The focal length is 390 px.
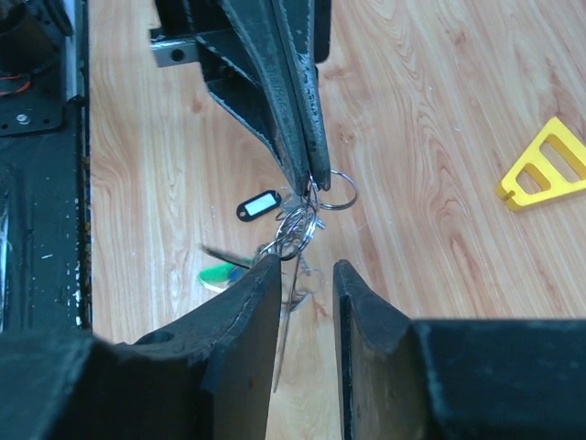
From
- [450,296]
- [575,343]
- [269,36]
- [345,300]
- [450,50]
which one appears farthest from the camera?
[450,50]

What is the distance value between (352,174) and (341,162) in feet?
0.061

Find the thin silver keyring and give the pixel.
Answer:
(296, 233)

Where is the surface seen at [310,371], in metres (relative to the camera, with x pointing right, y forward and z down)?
(0.017, 0.353, 0.136)

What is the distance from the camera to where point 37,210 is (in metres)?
0.404

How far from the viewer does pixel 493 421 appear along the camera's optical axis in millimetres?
28

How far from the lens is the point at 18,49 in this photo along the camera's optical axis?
0.420m

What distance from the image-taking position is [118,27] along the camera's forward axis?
496mm

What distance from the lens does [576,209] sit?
1.366 ft

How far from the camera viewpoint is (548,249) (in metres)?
0.399

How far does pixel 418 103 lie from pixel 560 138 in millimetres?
169

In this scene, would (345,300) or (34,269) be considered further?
(34,269)

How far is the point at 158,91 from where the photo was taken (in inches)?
18.15

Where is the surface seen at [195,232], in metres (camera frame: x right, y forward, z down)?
(-0.096, 0.399, 0.012)

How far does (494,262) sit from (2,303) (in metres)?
0.470

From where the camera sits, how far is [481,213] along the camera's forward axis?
16.26 inches

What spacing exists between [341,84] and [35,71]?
343 mm

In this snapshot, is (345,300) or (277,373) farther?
(277,373)
